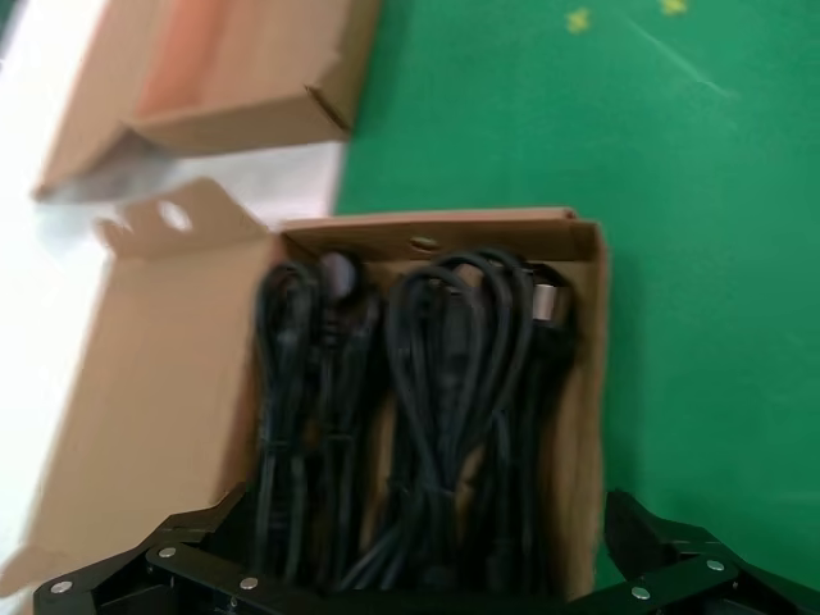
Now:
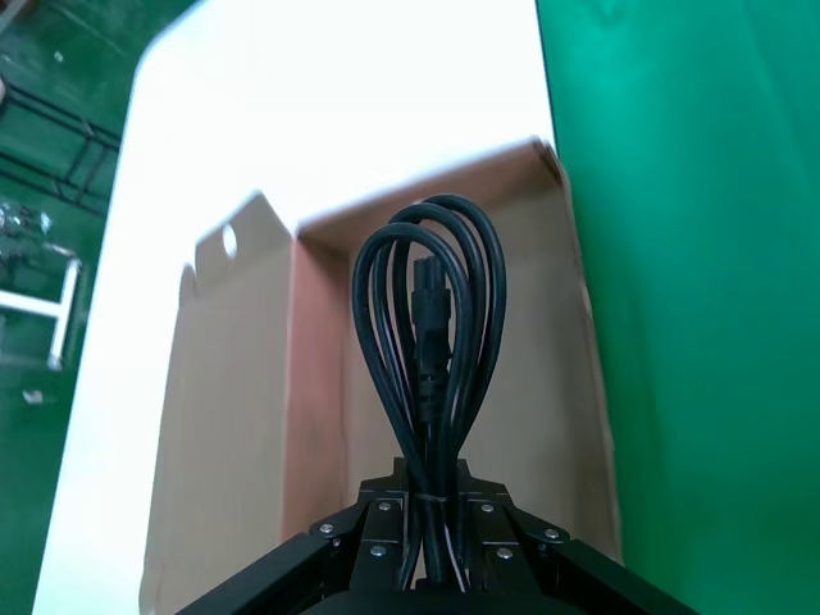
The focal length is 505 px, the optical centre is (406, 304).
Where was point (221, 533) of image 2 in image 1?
[106, 87]
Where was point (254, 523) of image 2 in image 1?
[130, 69]
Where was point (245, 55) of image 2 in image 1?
out of view
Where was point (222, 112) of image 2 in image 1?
out of view
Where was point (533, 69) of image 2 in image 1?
out of view
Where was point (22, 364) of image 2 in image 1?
out of view
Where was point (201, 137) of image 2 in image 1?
out of view
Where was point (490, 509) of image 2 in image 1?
on the gripper
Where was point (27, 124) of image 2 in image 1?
out of view
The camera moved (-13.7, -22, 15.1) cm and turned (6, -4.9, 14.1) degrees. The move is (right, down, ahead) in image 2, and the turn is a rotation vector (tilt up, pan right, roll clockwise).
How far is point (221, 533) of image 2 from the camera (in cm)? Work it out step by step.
In image 1: (106, 87)
Lens distortion: small
Without the rotation = (106, 87) rotated by (-6, 4.9, -14.1) degrees = (136, 223)
Disparity in y = 223 − 533 = -310 px
Pixels from centre = 223 − 304 = -81 px
Depth = (focal length × move down − pixels from centre × move ahead) ÷ disparity = (505 × (-22) − (-81) × 15.1) ÷ (-310) = (-11110 − (-1223.1)) ÷ (-310) = -9886.9 ÷ (-310) = 31.9 cm
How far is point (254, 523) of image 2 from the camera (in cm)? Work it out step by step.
In image 1: (130, 69)
Lens distortion: small
Without the rotation = (130, 69) rotated by (-6, 4.9, -14.1) degrees = (153, 201)
Disparity in y = 201 − 523 = -322 px
Pixels from centre = 201 − 304 = -103 px
Depth = (focal length × move down − pixels from centre × move ahead) ÷ disparity = (505 × (-22) − (-103) × 15.1) ÷ (-322) = (-11110 − (-1555.3)) ÷ (-322) = -9554.7 ÷ (-322) = 29.7 cm
